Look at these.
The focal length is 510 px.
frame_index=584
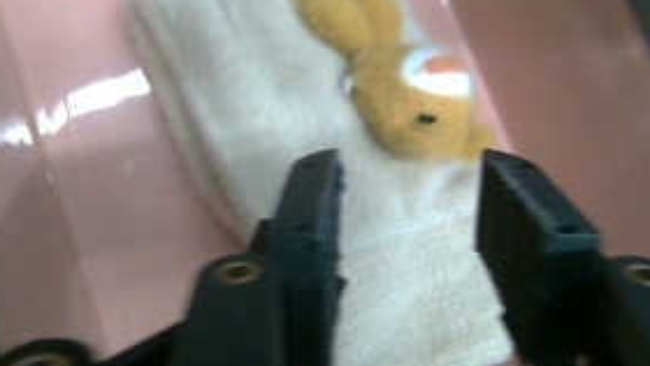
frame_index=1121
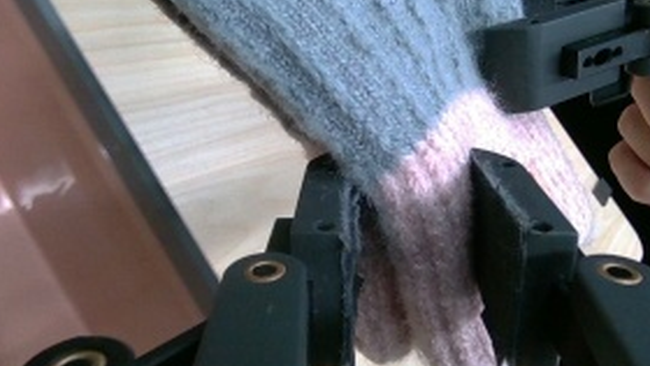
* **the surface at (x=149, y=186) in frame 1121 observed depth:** 154 mm
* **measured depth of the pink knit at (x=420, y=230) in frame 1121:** 92 mm
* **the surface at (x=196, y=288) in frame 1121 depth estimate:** 153 mm
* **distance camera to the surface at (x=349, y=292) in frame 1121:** 83 mm
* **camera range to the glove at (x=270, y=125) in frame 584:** 146 mm
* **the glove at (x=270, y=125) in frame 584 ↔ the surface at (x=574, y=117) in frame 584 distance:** 120 mm
